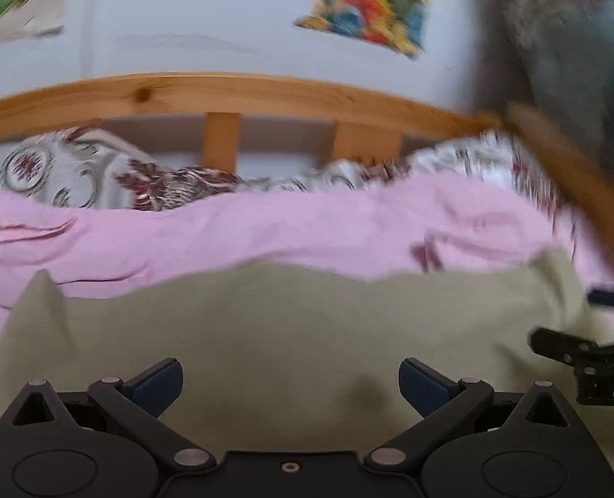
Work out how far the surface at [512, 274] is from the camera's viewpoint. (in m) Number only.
0.319
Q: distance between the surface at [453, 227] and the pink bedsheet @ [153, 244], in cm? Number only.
34.9
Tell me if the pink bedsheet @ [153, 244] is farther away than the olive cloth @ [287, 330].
Yes.
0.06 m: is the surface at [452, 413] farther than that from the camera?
Yes.
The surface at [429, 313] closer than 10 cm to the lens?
No.
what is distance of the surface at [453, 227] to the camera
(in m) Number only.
0.393
